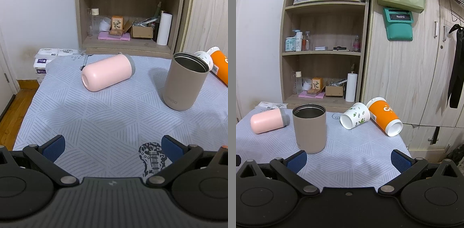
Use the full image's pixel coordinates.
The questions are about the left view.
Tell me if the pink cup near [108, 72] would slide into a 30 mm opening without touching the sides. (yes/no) No
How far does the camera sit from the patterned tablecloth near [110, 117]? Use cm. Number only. 28.2
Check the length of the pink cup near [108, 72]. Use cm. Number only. 12.2
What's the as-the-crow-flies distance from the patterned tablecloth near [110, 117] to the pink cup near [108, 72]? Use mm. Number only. 96
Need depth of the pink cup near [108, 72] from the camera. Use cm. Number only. 31.3
